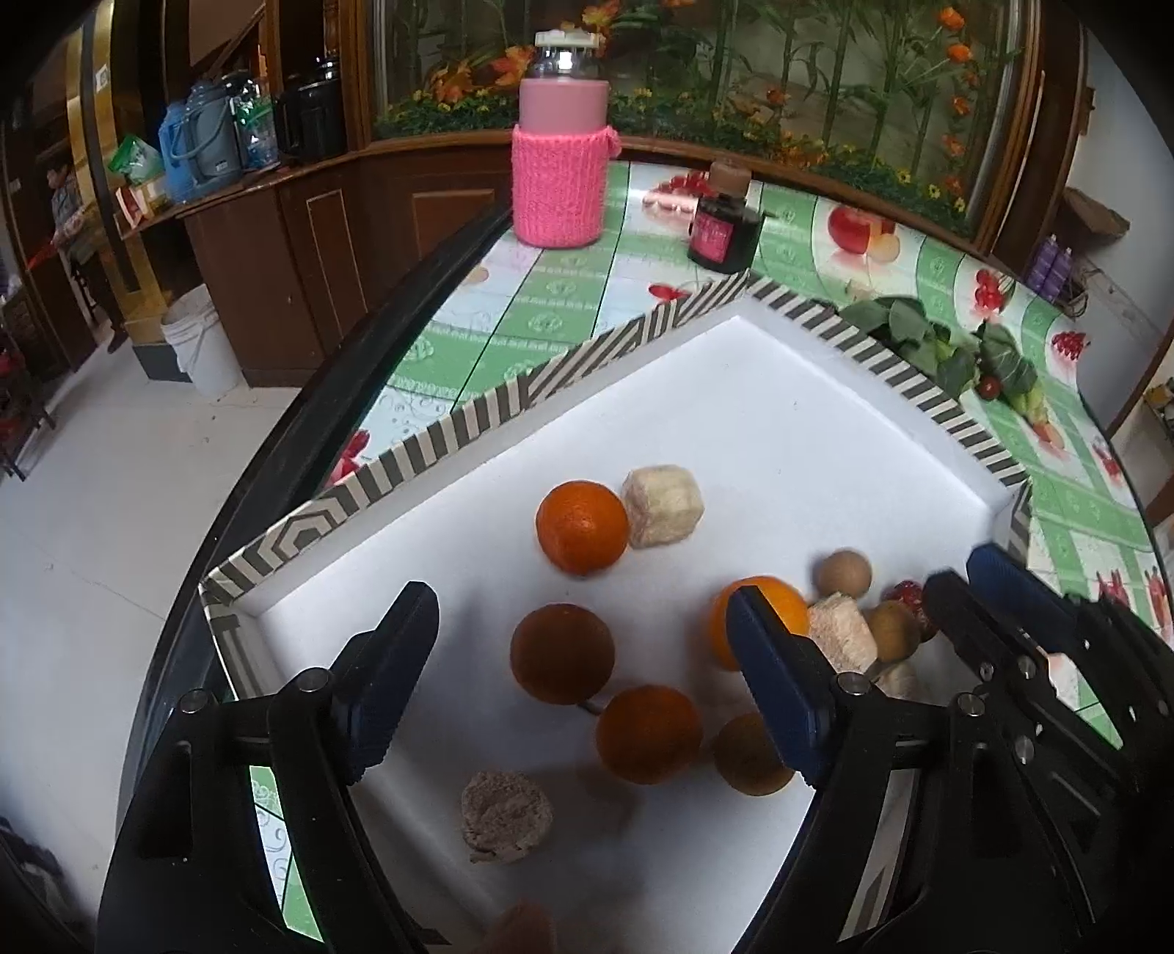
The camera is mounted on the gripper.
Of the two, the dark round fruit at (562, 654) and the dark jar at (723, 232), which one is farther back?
the dark jar
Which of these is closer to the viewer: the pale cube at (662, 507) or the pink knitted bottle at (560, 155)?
the pale cube
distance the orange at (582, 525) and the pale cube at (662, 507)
1.1 in
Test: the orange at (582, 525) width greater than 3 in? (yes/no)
no
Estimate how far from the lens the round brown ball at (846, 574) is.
6.0 in
